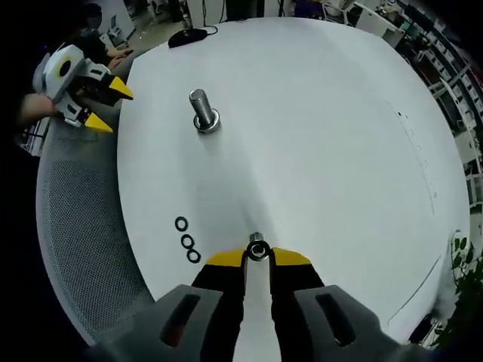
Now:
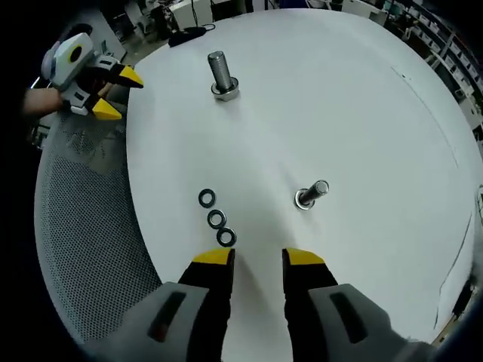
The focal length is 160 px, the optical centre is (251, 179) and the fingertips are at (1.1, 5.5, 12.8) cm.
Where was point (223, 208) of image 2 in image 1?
[193, 234]
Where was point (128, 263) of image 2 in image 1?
[118, 265]
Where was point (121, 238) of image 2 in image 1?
[111, 241]
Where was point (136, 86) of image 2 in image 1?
[126, 97]
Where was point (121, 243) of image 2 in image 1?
[113, 246]
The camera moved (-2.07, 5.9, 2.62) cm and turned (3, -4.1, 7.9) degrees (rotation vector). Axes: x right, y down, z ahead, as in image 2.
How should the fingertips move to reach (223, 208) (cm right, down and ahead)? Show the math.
In image 1: (193, 234)
Lens distortion: too large to triangulate
Depth ≈ 15.7 cm
Right of the camera = (x - centre x) × depth / focal length = (223 - 251) × 15.7 / 160 = -2.7 cm
Down from the camera = (y - centre y) × depth / focal length = (208 - 179) × 15.7 / 160 = 2.8 cm
Offset = (right, down, depth) - fingertips = (-2.7, 2.8, 15.7) - (1.1, 5.5, 12.8) = (-3.8, -2.7, 2.9) cm
Between the fingers? no
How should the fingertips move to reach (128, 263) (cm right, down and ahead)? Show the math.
In image 1: (118, 265)
Lens distortion: too large to triangulate
Depth ≈ 14.1 cm
Right of the camera ≈ -16.3 cm
Down from the camera ≈ 11.2 cm
Offset = (right, down, depth) - fingertips = (-16.3, 11.2, 14.1) - (1.1, 5.5, 12.8) = (-17.4, 5.7, 1.3) cm
Between the fingers? no
